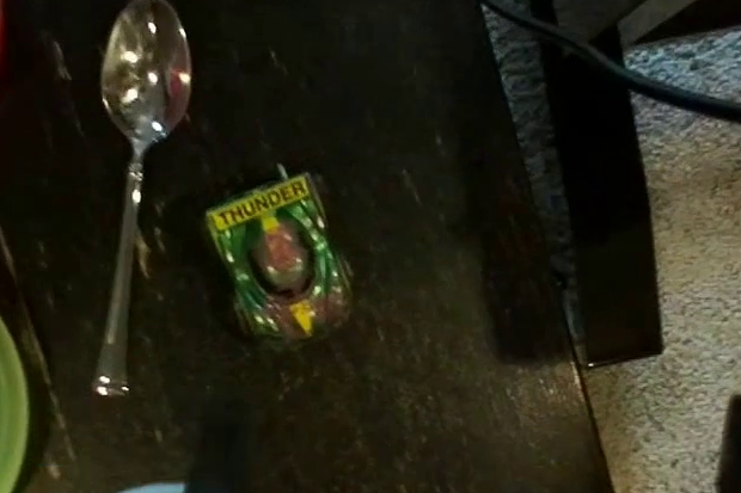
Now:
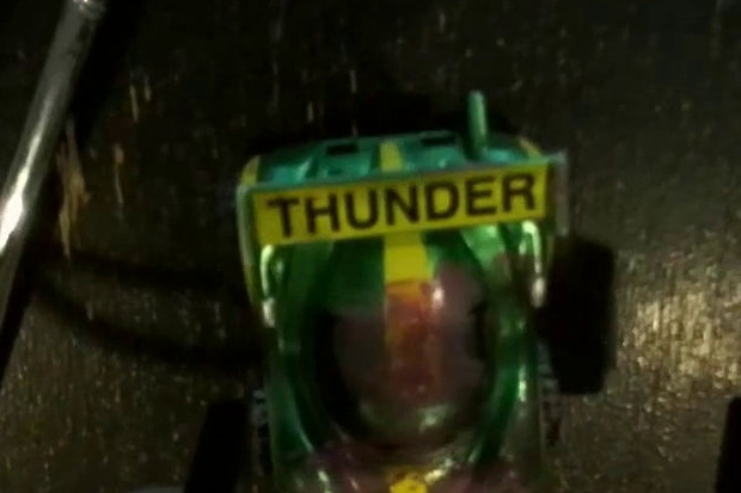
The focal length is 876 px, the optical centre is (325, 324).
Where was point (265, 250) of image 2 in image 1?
[222, 229]
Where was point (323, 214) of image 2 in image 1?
[236, 214]
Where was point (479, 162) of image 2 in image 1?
[283, 183]
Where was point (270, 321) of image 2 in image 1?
[231, 260]
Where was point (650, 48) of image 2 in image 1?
[347, 135]
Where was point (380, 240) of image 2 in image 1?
[258, 217]
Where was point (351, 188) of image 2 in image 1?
[243, 201]
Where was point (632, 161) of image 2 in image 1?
[356, 178]
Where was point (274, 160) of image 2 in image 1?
[216, 206]
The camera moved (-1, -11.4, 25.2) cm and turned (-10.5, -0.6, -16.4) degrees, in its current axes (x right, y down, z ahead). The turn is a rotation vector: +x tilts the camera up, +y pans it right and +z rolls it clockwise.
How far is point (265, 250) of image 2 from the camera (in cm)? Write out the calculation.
Same point in image 1: (222, 229)
Lens distortion: small
Without the rotation = (222, 229) rotated by (10.5, 0.6, 16.4) degrees = (283, 38)
Parallax in y = 38 − 250 = -212 px
Pixels from centre = 38 − 324 = -286 px
Depth = (focal length × move down − pixels from centre × move ahead) ÷ parallax = (876 × (-11.4) − (-286) × 25.2) ÷ (-212) = (-9986.4 − (-7207.2)) ÷ (-212) = -2779.2 ÷ (-212) = 13.1 cm
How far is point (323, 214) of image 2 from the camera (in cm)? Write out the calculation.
Same point in image 1: (236, 214)
Lens distortion: small
Without the rotation = (236, 214) rotated by (10.5, 0.6, 16.4) degrees = (301, 27)
Parallax in y = 27 − 214 = -187 px
Pixels from centre = 27 − 324 = -297 px
Depth = (focal length × move down − pixels from centre × move ahead) ÷ parallax = (876 × (-11.4) − (-297) × 25.2) ÷ (-187) = (-9986.4 − (-7484.4)) ÷ (-187) = -2502 ÷ (-187) = 13.4 cm
